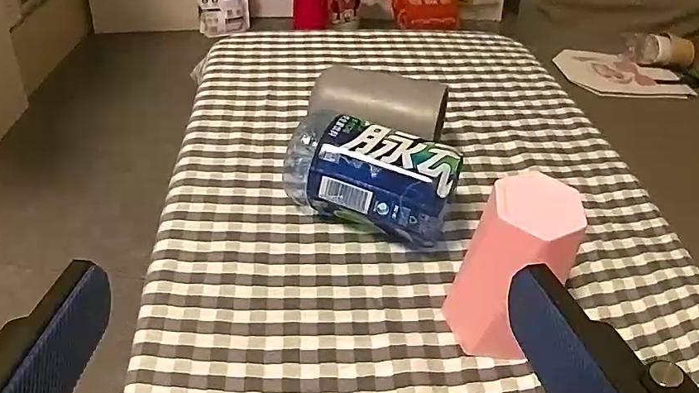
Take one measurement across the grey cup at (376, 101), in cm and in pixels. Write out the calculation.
True size: about 10.3 cm
Edges: (311, 92), (444, 111)
Apparent size = sqrt((444 - 311)^2 + (111 - 92)^2) = 134 px
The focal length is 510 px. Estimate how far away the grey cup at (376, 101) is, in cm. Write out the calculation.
Distance from the camera = focal length * true size / apparent size = 510 * 10.3 / 134 = 39.2 cm
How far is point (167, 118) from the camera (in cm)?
142.4
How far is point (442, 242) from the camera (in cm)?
33.8
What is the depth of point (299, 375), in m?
0.252
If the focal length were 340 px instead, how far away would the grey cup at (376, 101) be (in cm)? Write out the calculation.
Distance from the camera = focal length * true size / apparent size = 340 * 10.3 / 134 = 26.1 cm
